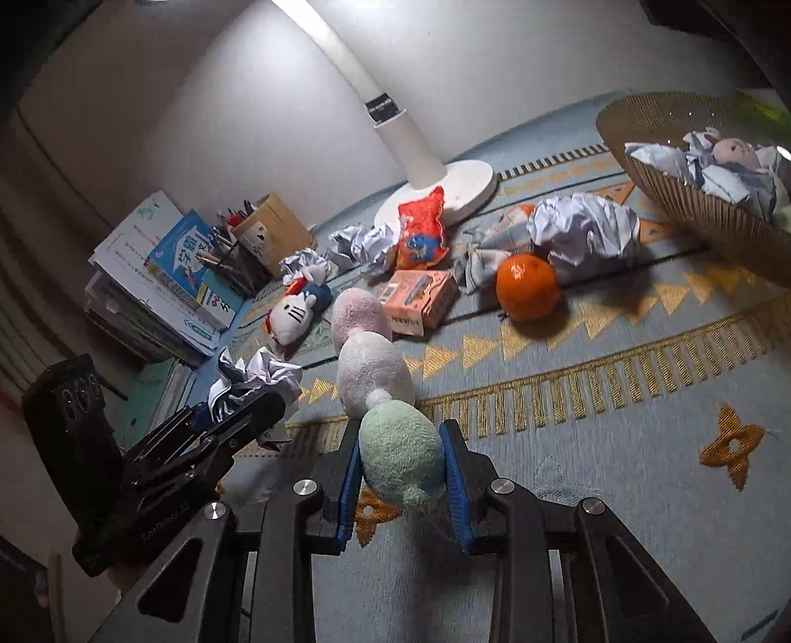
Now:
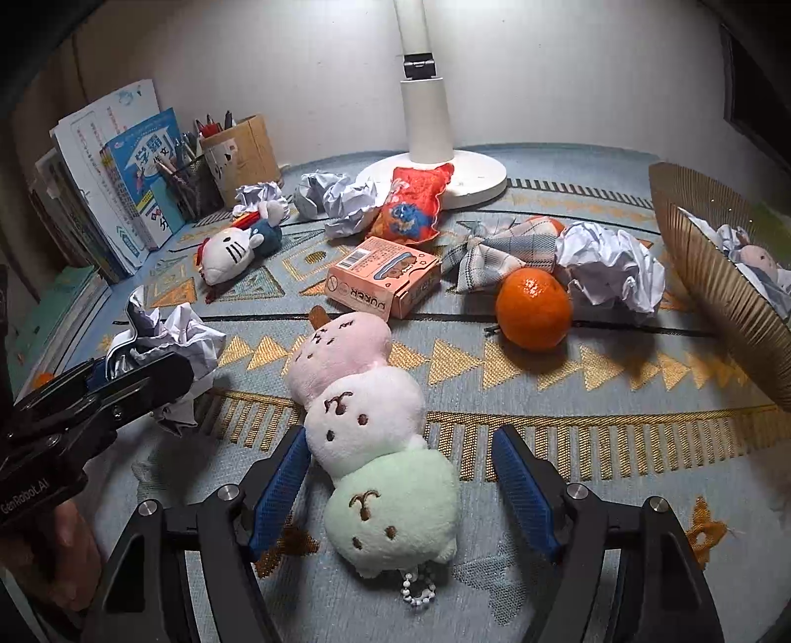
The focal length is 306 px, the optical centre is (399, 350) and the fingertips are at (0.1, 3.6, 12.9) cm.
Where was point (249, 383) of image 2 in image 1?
[335, 408]
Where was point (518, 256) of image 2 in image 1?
[504, 249]
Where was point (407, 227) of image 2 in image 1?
[422, 253]
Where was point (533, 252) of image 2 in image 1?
[513, 242]
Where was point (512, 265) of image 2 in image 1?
[501, 259]
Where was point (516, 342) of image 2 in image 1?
[518, 319]
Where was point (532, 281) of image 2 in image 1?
[514, 268]
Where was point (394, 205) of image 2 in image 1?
[407, 238]
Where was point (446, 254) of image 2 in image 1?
[456, 266]
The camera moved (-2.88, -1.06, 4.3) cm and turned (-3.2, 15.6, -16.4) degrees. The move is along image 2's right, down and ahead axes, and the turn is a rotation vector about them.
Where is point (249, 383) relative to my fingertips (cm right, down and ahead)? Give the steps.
In image 1: (335, 408)
Lens distortion: small
Corrected for the turn = (335, 408) rotated by (3.2, -15.6, 16.4) degrees = (229, 361)
Parallax in y = 361 − 383 = -22 px
Pixels from centre = 361 − 350 = 11 px
Depth = (focal length × move down − pixels from centre × move ahead) ÷ parallax = (306 × (-1.06) − 11 × 4.3) ÷ (-22) = (-324.36 − 47.3) ÷ (-22) = -371.66 ÷ (-22) = 16.9 cm
Right of the camera ≈ -9.0 cm
Down from the camera ≈ 2.0 cm
From the fingertips = (right, down, depth) − fingertips = (-9.0, 2.0, 16.9) − (0.1, 3.6, 12.9) = (-9.1, -1.6, 4.0) cm
Is that point where the fingertips would close? no
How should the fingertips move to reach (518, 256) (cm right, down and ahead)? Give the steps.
In image 1: (504, 249)
Lens distortion: small
Corrected for the turn = (504, 249) rotated by (3.2, -15.6, 16.4) degrees = (444, 258)
Parallax in x = 444 − 518 = -74 px
Pixels from centre = 444 − 399 = 45 px
Depth = (focal length × move right − pixels from centre × move ahead) ÷ parallax = (306 × (-2.88) − 45 × 4.3) ÷ (-74) = (-881.28 − 193.5) ÷ (-74) = -1074.78 ÷ (-74) = 14.5 cm
Right of the camera ≈ 6.3 cm
Down from the camera ≈ -4.9 cm
From the fingertips = (right, down, depth) − fingertips = (6.3, -4.9, 14.5) − (0.1, 3.6, 12.9) = (6.2, -8.5, 1.6) cm
Is that point where the fingertips would close? no
